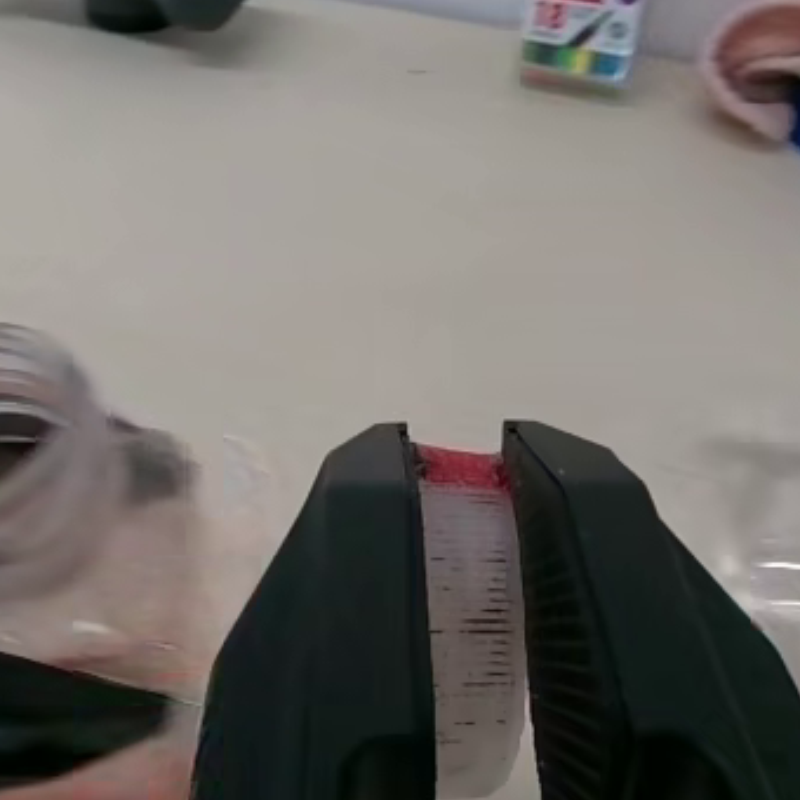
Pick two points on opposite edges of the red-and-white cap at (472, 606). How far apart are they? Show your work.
Physical span ≈ 3.3 cm
Opposite edges: (461, 454), (486, 794)
Span in pixels = √((486 - 461)² + (794 - 454)²) = 341 px
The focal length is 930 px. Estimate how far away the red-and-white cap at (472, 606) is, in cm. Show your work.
Depth = focal length × physical span / span in pixels = 930 × 3.3 / 341 = 9.0 cm
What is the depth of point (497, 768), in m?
0.089
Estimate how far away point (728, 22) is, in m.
0.503
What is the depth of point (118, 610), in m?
0.125
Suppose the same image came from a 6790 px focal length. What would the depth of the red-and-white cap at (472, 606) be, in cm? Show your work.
Depth = focal length × physical span / span in pixels = 6790 × 3.3 / 341 = 65.7 cm
